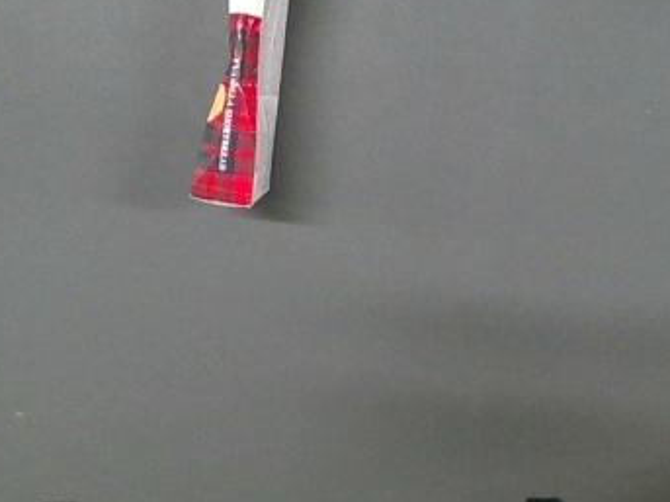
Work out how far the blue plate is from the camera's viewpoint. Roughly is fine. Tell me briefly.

There isn't a blue plate in this view.

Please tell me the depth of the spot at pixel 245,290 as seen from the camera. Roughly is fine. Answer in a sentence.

The scene depth at the spot at pixel 245,290 is 0.60 meters.

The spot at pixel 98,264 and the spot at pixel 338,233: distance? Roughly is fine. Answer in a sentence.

The 3D distance between the spot at pixel 98,264 and the spot at pixel 338,233 comes to 0.19 meters.

